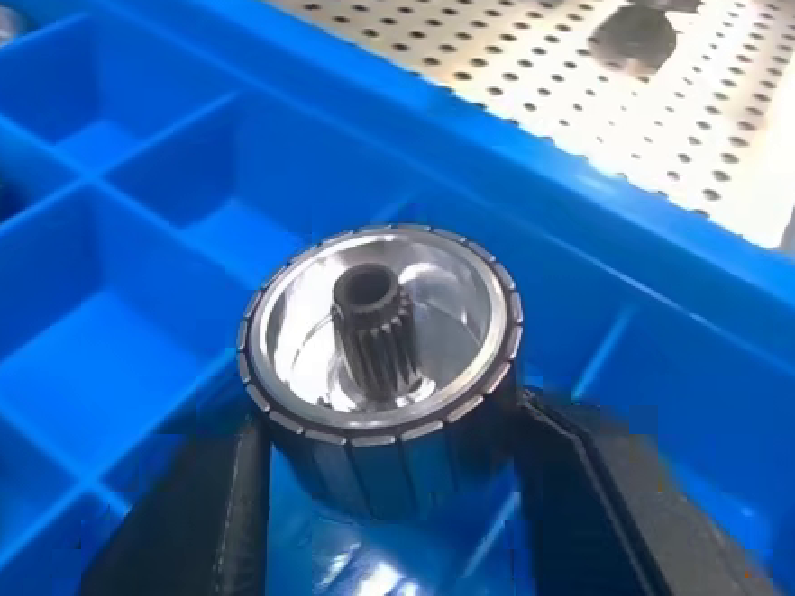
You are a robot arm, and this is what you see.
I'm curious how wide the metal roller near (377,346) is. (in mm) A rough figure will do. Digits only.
37
